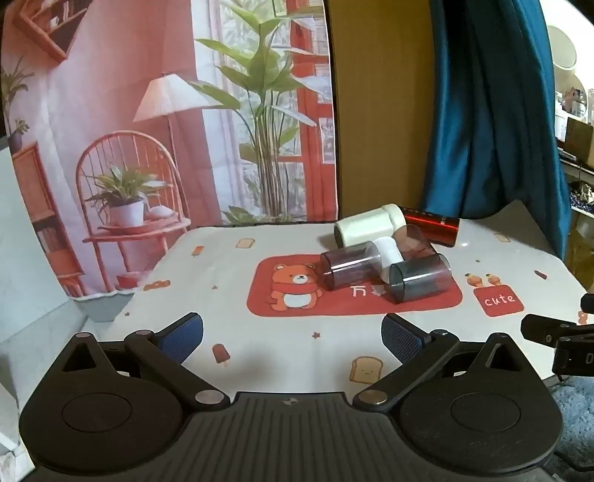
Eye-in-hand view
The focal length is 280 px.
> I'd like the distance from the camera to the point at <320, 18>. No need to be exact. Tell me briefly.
Along the camera's viewing axis, the point at <320, 18> is 58 cm out.
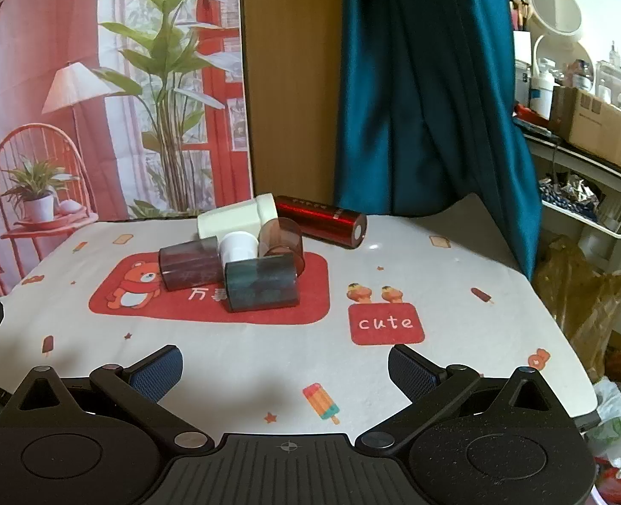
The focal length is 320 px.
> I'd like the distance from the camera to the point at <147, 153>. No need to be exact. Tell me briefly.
Along the camera's viewing axis, the point at <147, 153> is 75 cm out.
